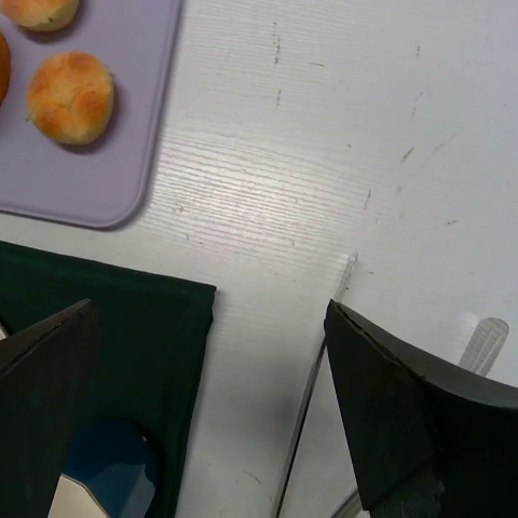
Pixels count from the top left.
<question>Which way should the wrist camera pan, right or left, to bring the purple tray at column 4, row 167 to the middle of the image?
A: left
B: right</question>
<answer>A</answer>
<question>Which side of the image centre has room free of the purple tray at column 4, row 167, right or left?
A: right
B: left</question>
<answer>A</answer>
